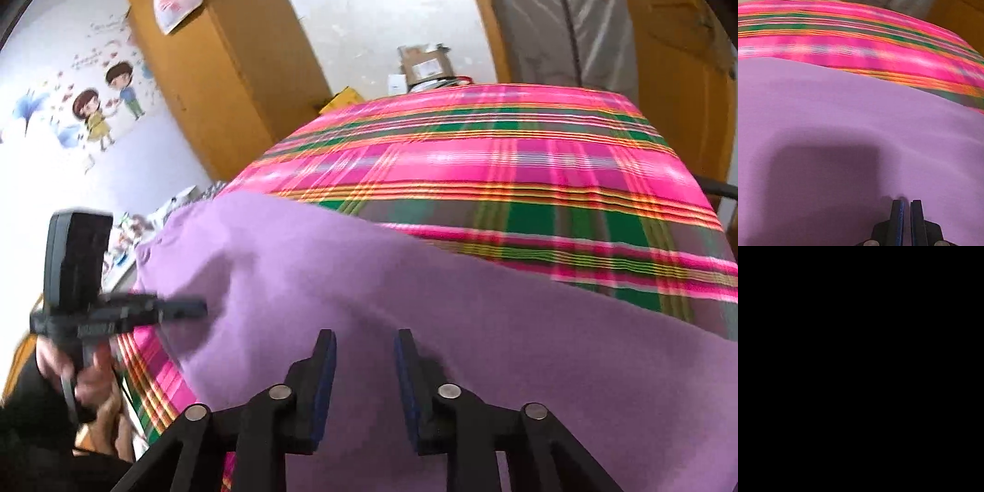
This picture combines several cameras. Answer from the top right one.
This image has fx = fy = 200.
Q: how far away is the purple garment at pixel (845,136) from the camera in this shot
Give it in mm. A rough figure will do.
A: ~155 millimetres
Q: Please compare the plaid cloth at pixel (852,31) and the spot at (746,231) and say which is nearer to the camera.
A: the spot at (746,231)
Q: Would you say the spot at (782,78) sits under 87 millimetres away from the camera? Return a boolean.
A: false
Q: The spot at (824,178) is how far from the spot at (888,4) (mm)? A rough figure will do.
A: ~1698 millimetres
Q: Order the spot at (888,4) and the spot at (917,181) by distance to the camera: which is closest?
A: the spot at (917,181)
